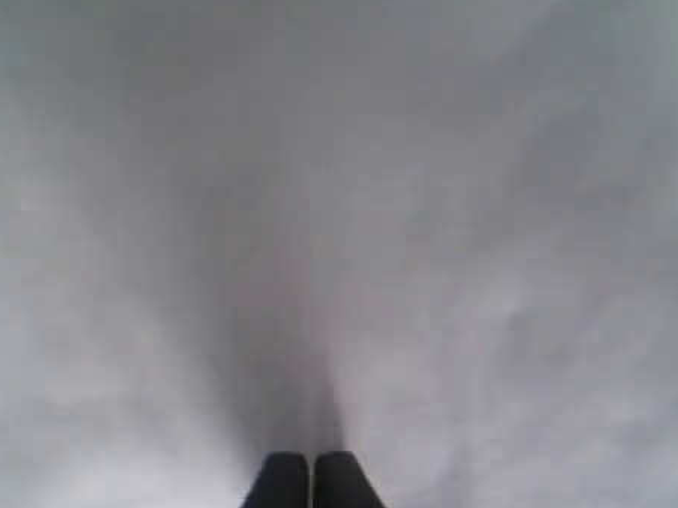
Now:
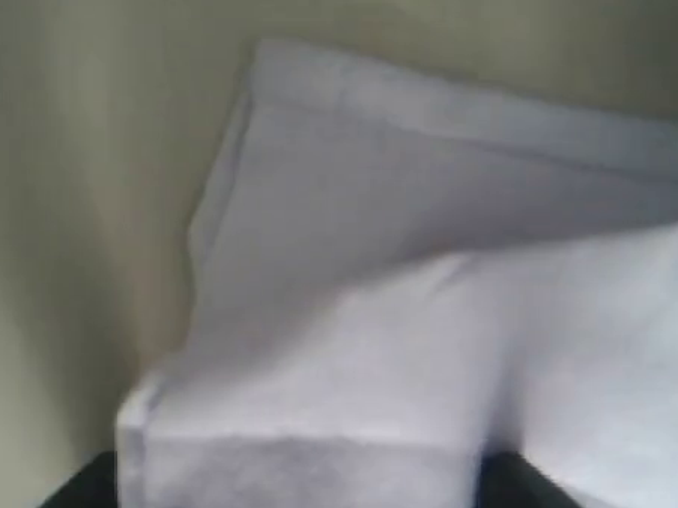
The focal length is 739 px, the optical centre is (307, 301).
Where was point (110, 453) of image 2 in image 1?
on the gripper
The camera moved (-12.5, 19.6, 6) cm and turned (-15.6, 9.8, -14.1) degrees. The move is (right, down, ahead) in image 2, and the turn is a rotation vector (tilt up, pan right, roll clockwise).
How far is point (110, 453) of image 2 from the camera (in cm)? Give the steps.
Match in image 1: it moves with the camera, so can't triangulate
Depth by eye ~ 11.4 cm
